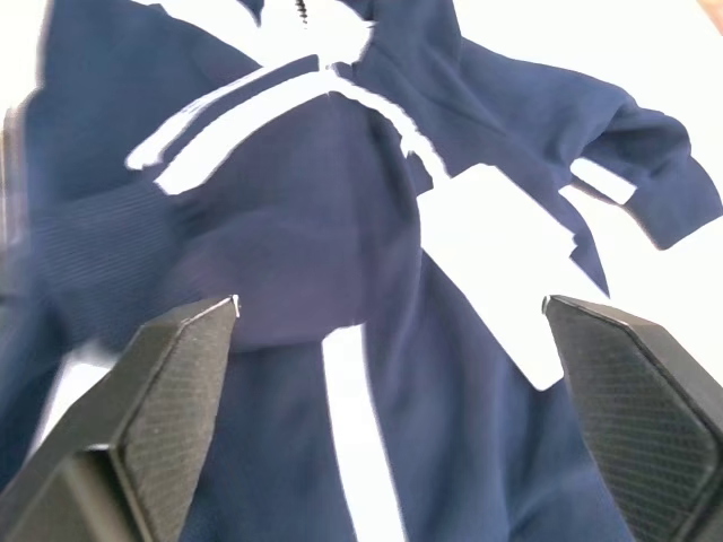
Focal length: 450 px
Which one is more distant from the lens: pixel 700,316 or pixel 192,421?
Comparing how far pixel 700,316 and pixel 192,421 are from the camera, the farther is pixel 700,316.

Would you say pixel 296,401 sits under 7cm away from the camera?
no

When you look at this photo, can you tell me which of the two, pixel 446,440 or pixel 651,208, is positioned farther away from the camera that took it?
Of the two, pixel 446,440 and pixel 651,208, the farther is pixel 651,208.

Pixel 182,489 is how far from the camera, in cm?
Pixel 182,489 has a depth from the camera of 7.1cm.

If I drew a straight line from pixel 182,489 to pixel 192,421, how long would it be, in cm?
A string stretched from pixel 182,489 to pixel 192,421 would measure 1.0cm.

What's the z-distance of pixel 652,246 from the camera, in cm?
In this image, the depth of pixel 652,246 is roughly 27.7cm.

